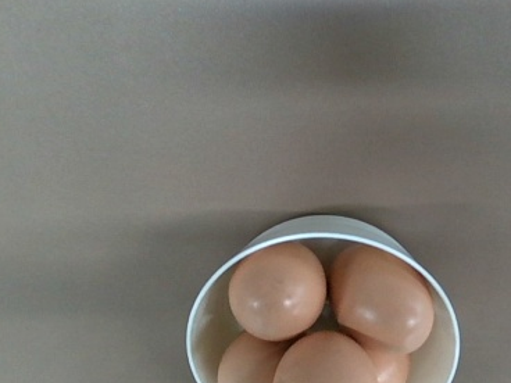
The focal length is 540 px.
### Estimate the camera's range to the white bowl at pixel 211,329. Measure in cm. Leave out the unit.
24.9

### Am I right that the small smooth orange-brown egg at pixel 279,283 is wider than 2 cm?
yep

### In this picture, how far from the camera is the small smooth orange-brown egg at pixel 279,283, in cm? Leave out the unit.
21.6

